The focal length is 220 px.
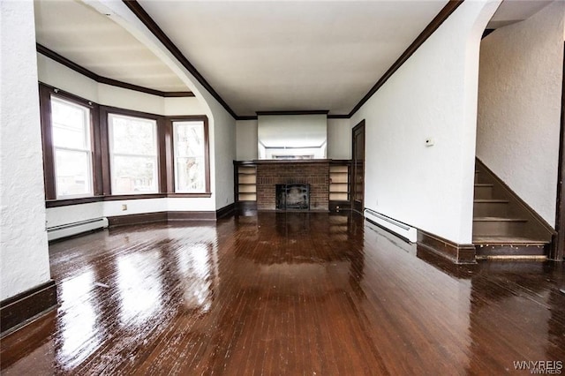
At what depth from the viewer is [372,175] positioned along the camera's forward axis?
480 centimetres

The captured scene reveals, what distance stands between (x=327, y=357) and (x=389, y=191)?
3391mm

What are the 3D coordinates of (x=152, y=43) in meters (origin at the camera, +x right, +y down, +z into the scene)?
(-1.65, -1.83, 2.77)

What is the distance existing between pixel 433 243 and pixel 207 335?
2748 millimetres

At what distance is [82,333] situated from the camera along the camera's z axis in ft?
4.49

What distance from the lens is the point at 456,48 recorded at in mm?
2369

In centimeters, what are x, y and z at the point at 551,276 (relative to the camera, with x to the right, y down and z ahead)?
(255, 84, 207)

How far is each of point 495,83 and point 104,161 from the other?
6738 millimetres

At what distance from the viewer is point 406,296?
1.76 meters

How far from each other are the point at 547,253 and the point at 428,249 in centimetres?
121

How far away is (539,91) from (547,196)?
125 cm

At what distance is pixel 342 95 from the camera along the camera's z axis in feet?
16.9

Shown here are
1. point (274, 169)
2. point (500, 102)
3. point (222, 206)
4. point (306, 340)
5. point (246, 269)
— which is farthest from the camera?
point (274, 169)

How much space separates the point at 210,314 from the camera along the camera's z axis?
1.54 m

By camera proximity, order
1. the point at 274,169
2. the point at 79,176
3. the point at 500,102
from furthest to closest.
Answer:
the point at 274,169 > the point at 79,176 > the point at 500,102

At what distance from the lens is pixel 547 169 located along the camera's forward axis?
2533 mm

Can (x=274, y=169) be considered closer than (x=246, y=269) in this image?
No

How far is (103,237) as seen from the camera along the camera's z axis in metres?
3.64

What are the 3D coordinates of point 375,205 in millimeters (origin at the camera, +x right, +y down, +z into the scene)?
(1968, 364, 4621)

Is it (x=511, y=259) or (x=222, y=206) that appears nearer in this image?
(x=511, y=259)

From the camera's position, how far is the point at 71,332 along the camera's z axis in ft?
4.52

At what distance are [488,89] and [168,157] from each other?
6.02 meters
